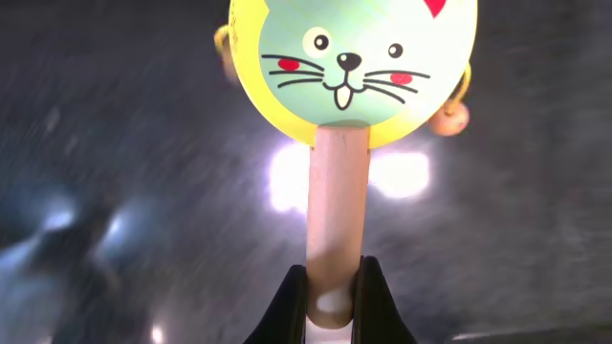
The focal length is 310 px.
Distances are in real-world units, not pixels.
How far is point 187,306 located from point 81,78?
22.0cm

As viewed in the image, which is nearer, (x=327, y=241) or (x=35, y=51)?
(x=327, y=241)

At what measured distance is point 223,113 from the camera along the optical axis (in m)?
0.25

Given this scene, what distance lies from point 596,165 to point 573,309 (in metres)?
0.14

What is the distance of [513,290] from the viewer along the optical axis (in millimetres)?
284

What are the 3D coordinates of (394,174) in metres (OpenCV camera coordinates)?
(0.074, 0.000, 0.256)

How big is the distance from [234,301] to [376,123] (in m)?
0.27

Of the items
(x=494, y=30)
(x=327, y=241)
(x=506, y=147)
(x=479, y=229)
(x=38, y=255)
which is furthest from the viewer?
(x=38, y=255)

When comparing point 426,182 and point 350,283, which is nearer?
point 350,283

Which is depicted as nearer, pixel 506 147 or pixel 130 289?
pixel 506 147

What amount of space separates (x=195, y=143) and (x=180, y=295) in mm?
152

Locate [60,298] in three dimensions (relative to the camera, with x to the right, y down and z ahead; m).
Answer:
(-0.238, 0.121, 0.304)

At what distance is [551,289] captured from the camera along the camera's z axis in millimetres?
283

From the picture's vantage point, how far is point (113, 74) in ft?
0.78

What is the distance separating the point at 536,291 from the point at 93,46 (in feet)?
1.40

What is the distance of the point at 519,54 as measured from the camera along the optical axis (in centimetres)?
22.9

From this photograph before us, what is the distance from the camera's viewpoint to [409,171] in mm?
255

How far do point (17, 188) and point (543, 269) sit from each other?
0.47 meters

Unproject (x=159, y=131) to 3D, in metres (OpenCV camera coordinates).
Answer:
(-0.117, -0.035, 0.251)

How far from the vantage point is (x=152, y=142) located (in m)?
0.25

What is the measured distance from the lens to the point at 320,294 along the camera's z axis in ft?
0.28

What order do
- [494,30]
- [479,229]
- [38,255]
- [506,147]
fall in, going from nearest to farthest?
[494,30] → [506,147] → [479,229] → [38,255]

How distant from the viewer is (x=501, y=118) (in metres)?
0.24
